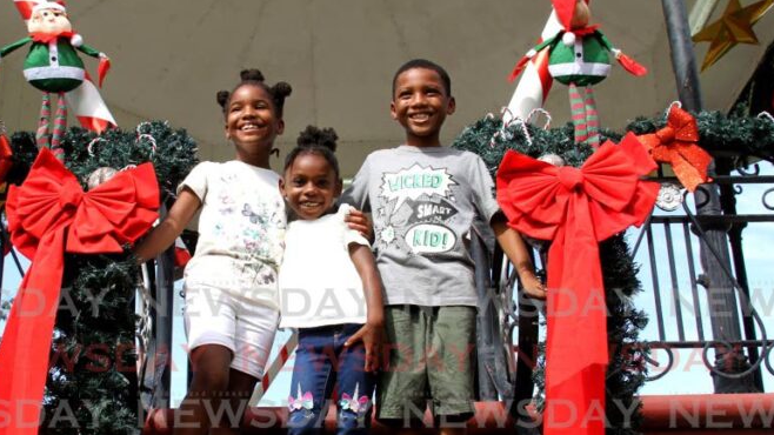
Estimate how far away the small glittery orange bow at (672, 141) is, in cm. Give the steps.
Endpoints: (655, 131), (708, 181)
Physical size ≈ 22.9 cm
Size in the image = √((708 − 655)² + (181 − 131)²) = 73 px
Focal length ≈ 1120 px
Distance from the camera = focal length × physical size / size in the image = 1120 × 22.9 / 73 = 351.3 cm
